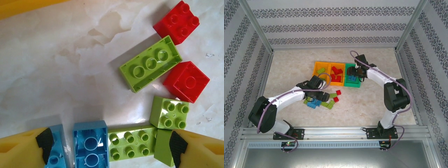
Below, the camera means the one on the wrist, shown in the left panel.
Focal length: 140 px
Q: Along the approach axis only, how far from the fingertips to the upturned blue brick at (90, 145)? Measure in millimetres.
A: 24 mm.
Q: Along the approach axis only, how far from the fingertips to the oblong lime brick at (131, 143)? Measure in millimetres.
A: 32 mm.
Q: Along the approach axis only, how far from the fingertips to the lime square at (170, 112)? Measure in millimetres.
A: 47 mm.
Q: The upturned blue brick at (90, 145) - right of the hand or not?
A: No.
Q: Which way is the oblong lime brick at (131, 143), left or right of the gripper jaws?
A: Right.
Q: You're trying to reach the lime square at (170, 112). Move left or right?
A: Right.
